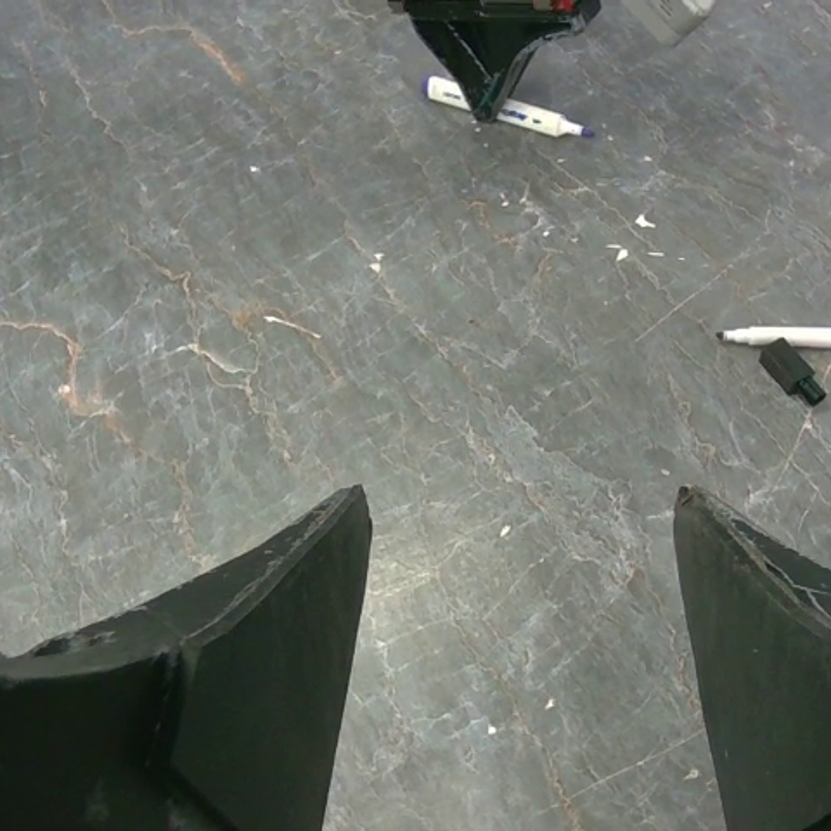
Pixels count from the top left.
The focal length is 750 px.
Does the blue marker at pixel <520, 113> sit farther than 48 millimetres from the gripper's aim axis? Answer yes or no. yes
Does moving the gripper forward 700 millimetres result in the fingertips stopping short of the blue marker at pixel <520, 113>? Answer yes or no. no
